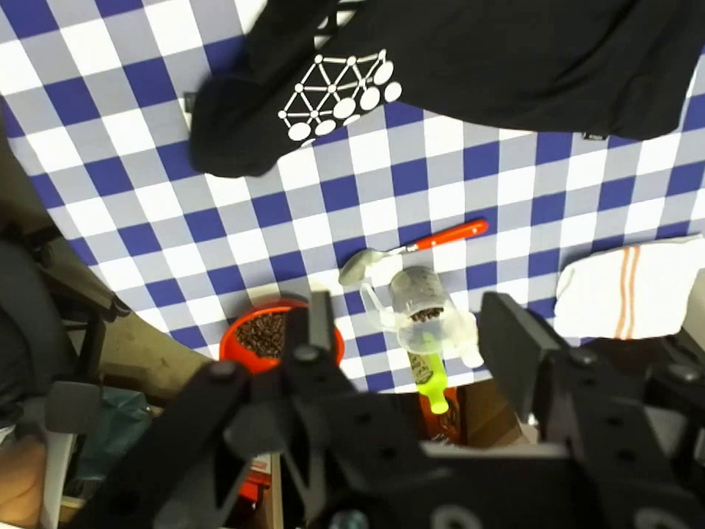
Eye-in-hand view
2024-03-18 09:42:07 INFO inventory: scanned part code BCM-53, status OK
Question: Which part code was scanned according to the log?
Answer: Part code BCM-53

Question: Work out how far the spot at 338,172 is from the spot at 645,447. Report lengths in cm. Roughly is fine.
Answer: 51 cm

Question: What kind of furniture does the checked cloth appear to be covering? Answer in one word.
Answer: Table

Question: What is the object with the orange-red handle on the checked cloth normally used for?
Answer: It is a spoon, normally used for scooping, stirring or eating food.

Question: In three-dimensional space, how far apart are the red-handled spoon seen at 450,235 and the spot at 277,46 (cm)? Roughly is fine.
Answer: 29 cm

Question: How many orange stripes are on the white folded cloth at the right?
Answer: There are two orange stripes on the white cloth.

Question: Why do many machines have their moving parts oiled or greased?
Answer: Oil or grease reduces friction and wear between the moving parts.

